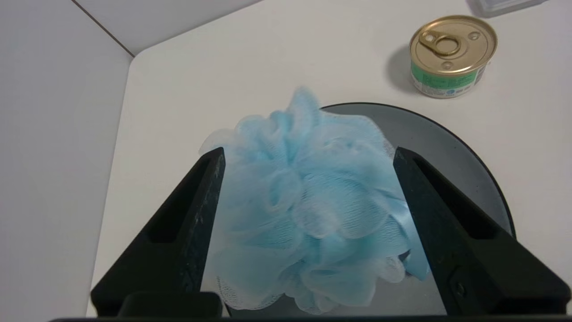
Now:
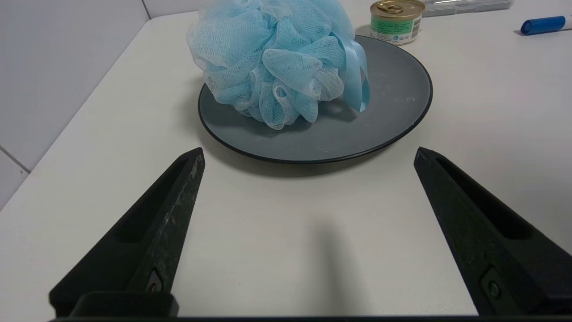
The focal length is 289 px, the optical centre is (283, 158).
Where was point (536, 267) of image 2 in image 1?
on the gripper
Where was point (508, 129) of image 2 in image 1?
out of view
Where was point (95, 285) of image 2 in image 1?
on the gripper
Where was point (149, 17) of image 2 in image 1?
[131, 54]
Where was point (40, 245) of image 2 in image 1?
out of view
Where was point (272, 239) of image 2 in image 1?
out of view
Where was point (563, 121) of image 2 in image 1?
out of view
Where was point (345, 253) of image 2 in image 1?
out of view
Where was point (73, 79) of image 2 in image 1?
[80, 213]
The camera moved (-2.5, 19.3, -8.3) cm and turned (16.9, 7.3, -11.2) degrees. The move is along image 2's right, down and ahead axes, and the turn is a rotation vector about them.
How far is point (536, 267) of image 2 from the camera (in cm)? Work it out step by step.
Match in image 1: it moves with the camera, so can't triangulate
Depth ≈ 6.5 cm
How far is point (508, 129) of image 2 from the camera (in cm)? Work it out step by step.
Match in image 1: out of view, so can't triangulate
Depth ≈ 24.5 cm
